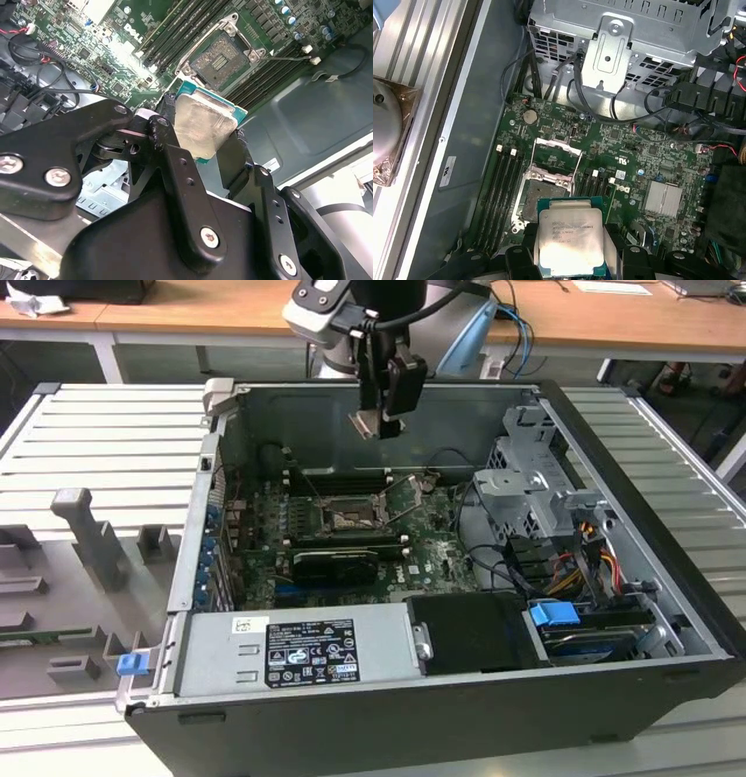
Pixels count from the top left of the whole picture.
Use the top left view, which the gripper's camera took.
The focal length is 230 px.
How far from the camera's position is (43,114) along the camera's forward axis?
259mm

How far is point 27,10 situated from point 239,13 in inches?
9.68

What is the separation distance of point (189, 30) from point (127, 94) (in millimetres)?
120

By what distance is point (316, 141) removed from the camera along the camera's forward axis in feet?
0.752

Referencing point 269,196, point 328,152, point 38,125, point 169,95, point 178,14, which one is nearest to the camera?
point 38,125

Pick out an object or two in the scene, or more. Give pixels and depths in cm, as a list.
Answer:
- cpu (201, 122): 14.6 cm

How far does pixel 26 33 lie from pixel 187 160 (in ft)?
0.977

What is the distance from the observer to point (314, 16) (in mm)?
267

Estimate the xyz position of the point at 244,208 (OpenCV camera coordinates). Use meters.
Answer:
(0.024, 0.027, 0.092)

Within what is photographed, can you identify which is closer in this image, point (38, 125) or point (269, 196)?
point (38, 125)

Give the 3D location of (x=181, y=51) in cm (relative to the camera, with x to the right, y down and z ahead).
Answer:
(-0.5, -11.0, 28.9)

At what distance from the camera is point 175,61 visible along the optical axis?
29.7 centimetres

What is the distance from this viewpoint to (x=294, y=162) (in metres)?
0.231

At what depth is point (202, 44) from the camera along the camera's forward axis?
284mm

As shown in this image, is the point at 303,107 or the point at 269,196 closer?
the point at 269,196

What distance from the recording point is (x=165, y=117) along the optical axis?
0.121 m

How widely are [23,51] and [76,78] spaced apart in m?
0.065

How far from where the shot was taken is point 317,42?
28.2 centimetres
